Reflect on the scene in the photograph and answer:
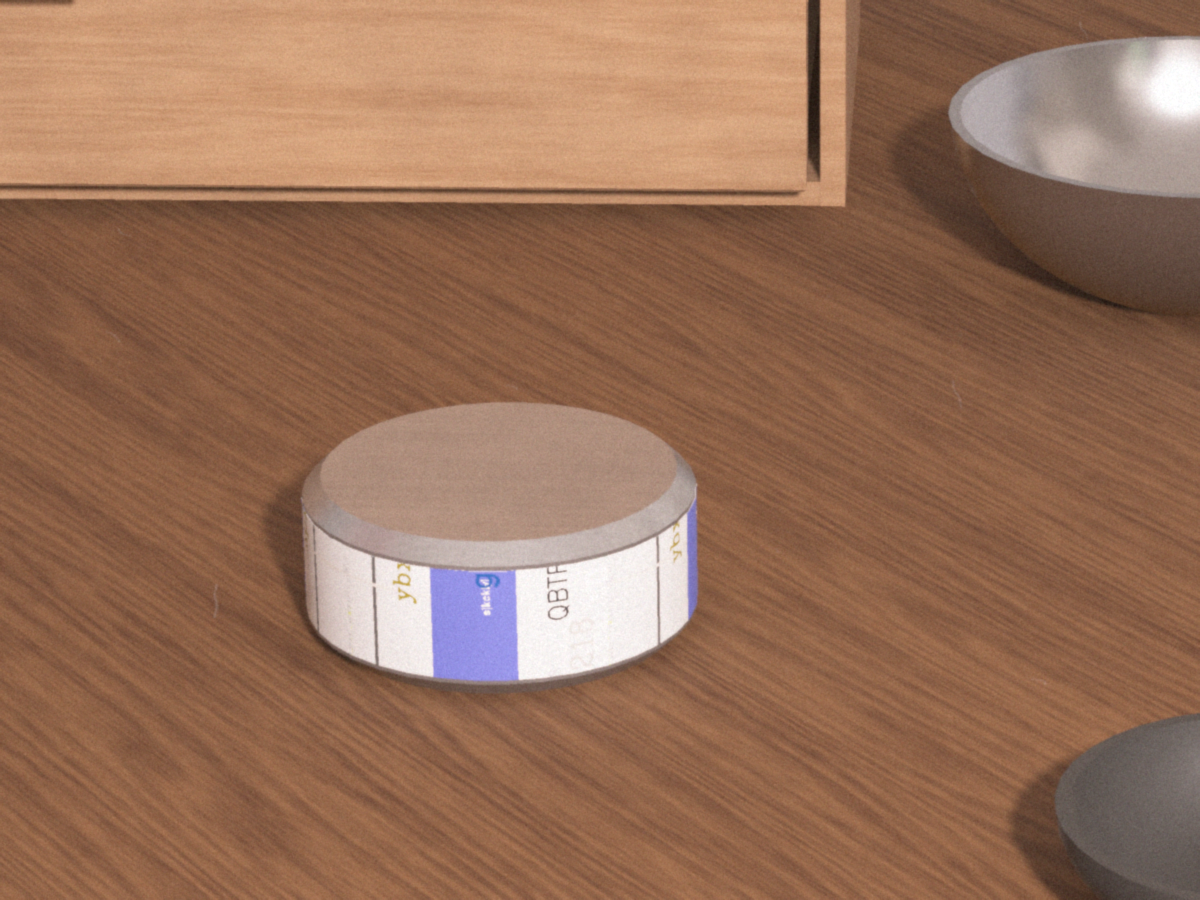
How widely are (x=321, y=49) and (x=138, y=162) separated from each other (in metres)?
0.060

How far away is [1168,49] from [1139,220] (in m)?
0.120

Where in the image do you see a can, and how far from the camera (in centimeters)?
(500, 547), 100.4 centimeters

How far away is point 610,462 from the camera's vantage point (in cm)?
104.2

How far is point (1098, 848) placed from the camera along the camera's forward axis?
92.3 centimetres

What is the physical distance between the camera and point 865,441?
3.746 feet

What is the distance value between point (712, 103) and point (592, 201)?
4.8cm

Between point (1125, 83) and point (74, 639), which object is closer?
point (74, 639)

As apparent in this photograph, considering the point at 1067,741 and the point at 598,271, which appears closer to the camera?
the point at 1067,741

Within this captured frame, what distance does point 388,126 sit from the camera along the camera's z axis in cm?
128.2

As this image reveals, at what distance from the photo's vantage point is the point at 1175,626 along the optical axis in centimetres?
104.3

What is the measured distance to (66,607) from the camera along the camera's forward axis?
1.062 metres

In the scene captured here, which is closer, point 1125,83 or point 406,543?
point 406,543

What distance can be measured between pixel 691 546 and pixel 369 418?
0.149 m

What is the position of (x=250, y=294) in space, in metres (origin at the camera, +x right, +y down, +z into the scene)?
(-0.090, -0.040, 1.239)

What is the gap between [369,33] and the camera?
127.2cm

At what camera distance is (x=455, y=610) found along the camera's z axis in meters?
1.007

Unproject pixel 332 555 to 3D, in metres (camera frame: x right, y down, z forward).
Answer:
(-0.057, 0.022, 1.021)
